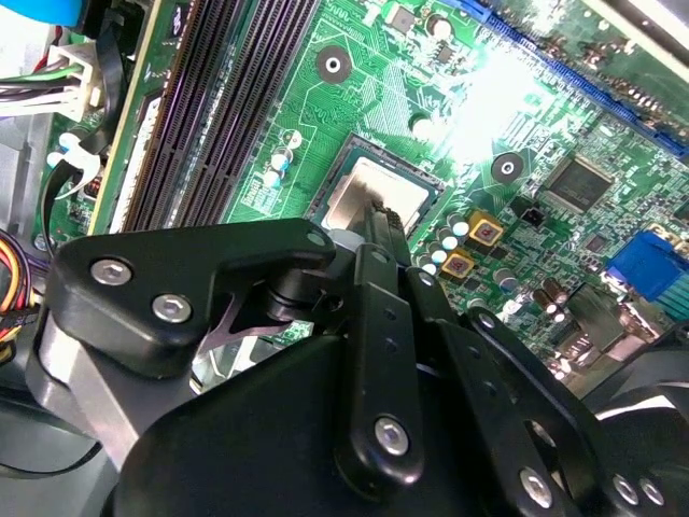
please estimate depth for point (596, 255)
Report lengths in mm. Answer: About 183 mm.
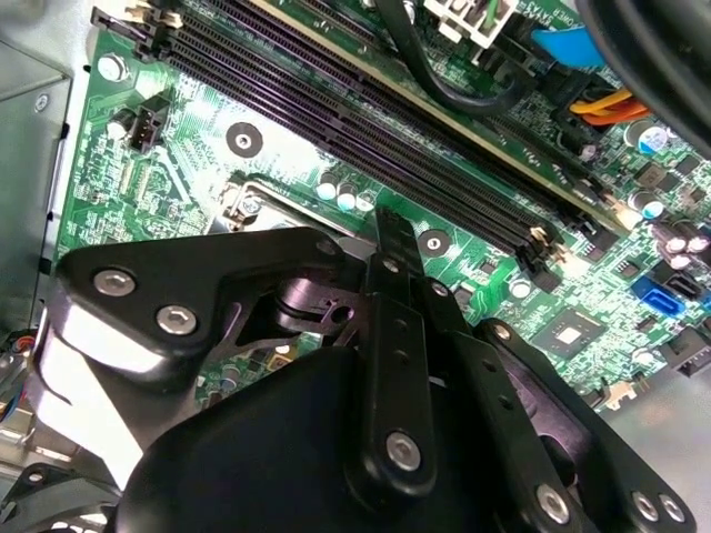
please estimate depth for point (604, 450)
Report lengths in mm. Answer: About 89 mm.
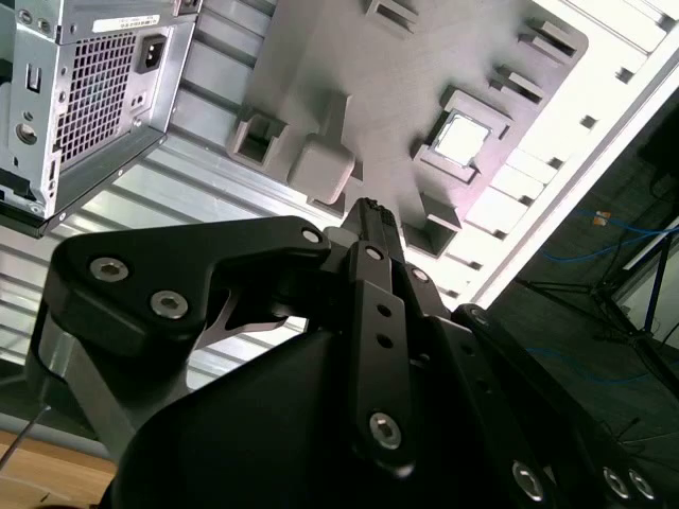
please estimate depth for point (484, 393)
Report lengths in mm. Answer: About 81 mm.
